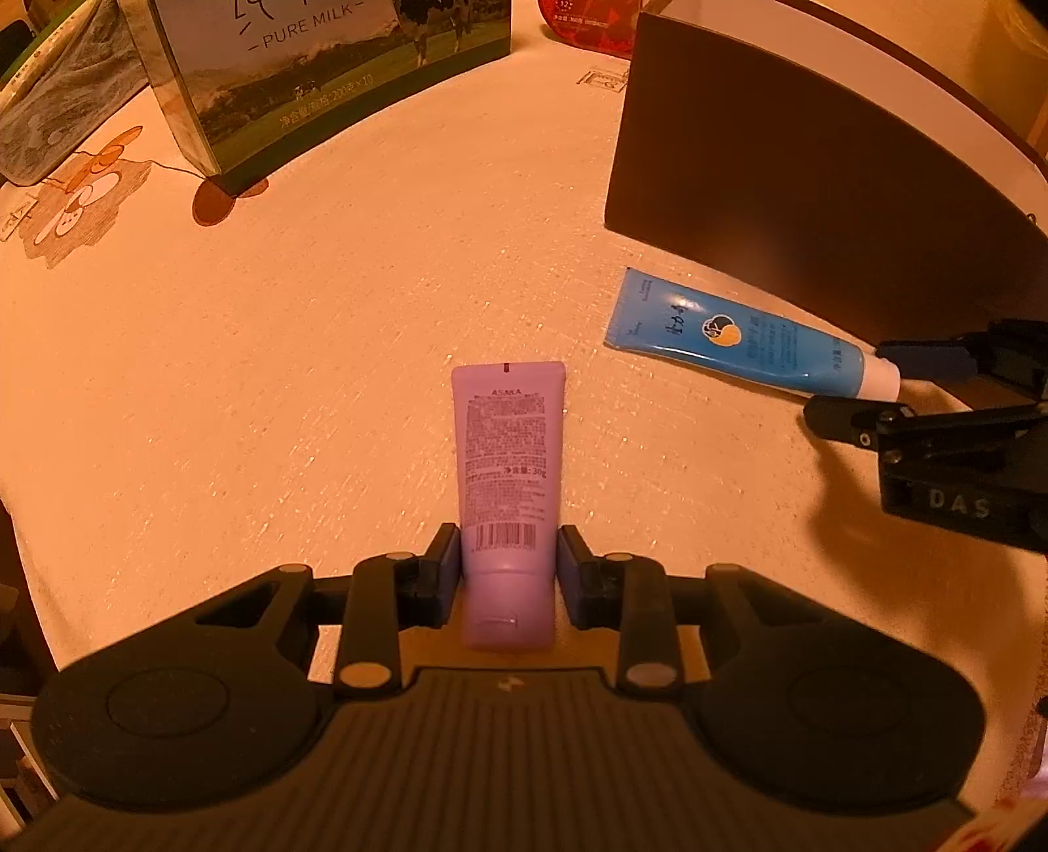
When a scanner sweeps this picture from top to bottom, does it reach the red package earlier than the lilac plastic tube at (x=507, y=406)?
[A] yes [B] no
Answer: [A] yes
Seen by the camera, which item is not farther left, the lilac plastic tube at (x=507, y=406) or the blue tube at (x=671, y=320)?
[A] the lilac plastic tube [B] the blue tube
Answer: [B] the blue tube
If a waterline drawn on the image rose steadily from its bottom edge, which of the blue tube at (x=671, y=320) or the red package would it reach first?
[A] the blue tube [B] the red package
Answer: [A] the blue tube
